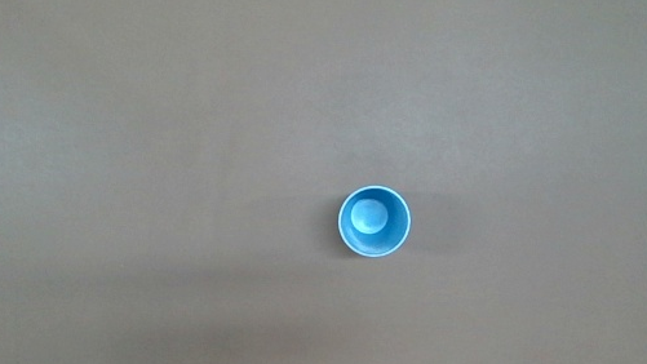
Q: would the cup @ (x=372, y=222) be more than 20 cm across
(a) Yes
(b) No
A: b
Q: what depth is the cup @ (x=372, y=222) at
(a) 65 cm
(b) 46 cm
A: a
